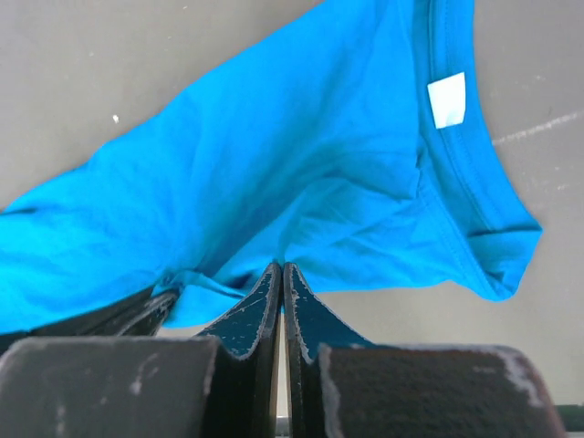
Pixel column 5, row 240: how much farther than pixel column 226, row 158 (m)? Answer in a sentence. That's about 0.147 metres.
Along the viewing direction, how far away is pixel column 29, row 111 (m)? Answer in a sentence. It's 0.327 metres away.
What's the distance from my viewpoint to pixel column 549, row 198 (m)? Answer in a sentence. It's 0.201 metres away.
Tell me the distance from the camera to pixel column 485, row 58. Use m. Tell me briefly. 0.192 metres or so.
Okay, pixel column 507, row 339 versus pixel column 64, row 301: which one's closer to the camera? Answer in a sentence. That would be pixel column 507, row 339.
Straight-line distance, pixel column 29, row 111 to pixel column 226, row 158 (m)? Tell me briefly. approx 0.227 metres
How much distance lies between pixel column 5, row 240 and pixel column 485, row 58, point to point (m)? Tell me briefly. Roughly 0.472 metres.
